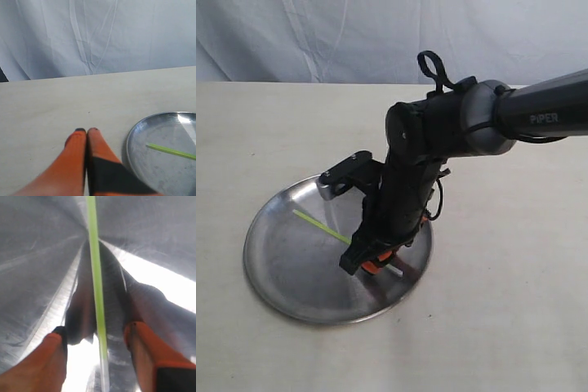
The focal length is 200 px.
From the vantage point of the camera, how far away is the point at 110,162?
8.2 cm

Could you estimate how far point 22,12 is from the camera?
651mm

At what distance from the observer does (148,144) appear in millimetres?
382

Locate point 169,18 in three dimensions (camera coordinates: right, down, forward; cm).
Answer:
(25.3, -28.4, 72.9)

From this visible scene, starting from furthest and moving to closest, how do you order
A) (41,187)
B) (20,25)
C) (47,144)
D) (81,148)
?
1. (20,25)
2. (47,144)
3. (81,148)
4. (41,187)

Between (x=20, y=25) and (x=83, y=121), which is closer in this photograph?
(x=83, y=121)

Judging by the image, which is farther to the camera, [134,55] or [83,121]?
[134,55]

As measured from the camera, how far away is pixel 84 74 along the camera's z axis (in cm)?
79.4

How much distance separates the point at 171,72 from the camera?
2.213 ft

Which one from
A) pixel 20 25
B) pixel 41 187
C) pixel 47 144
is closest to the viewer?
pixel 41 187

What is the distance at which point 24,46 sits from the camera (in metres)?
0.707

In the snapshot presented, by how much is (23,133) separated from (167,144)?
28.3 cm

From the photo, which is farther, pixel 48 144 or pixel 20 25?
pixel 20 25

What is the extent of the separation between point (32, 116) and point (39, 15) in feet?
1.236

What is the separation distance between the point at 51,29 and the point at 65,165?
0.680 metres

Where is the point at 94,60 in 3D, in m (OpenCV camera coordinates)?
(-0.015, -0.146, 0.770)

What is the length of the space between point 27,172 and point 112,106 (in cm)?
24.6

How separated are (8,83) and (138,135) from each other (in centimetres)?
44.2

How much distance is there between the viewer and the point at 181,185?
31.2 centimetres

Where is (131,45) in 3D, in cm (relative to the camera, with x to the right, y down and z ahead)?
(12.5, -19.8, 76.2)

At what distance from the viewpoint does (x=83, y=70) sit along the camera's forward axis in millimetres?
784

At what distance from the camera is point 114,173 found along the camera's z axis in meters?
0.074

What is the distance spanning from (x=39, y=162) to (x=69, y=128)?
10.0 centimetres
